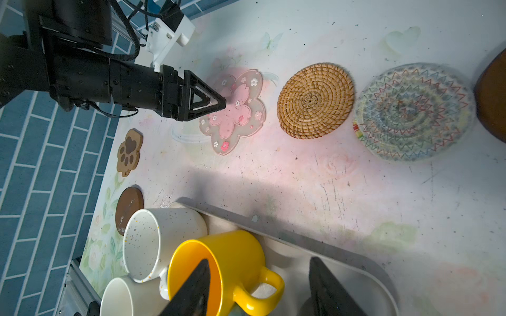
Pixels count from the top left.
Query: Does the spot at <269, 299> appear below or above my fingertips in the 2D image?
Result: The spot at <269, 299> appears below the fingertips in the 2D image.
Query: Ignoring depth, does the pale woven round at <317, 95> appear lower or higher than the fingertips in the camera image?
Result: In the camera image, the pale woven round at <317, 95> appears higher than the fingertips.
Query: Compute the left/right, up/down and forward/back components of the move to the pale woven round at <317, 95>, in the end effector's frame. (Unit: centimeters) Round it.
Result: In the end effector's own frame, reaching the pale woven round at <317, 95> takes a move of 9 centimeters to the right, 5 centimeters up and 21 centimeters forward.
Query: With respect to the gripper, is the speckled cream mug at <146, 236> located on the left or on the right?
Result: For the speckled cream mug at <146, 236>, it's left.
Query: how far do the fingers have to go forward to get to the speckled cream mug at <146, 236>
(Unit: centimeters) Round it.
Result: Estimated 15 centimeters.
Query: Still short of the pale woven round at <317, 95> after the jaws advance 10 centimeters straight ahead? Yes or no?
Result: yes
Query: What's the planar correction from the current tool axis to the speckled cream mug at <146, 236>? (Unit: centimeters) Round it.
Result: Go 18 centimeters to the left and 14 centimeters down.
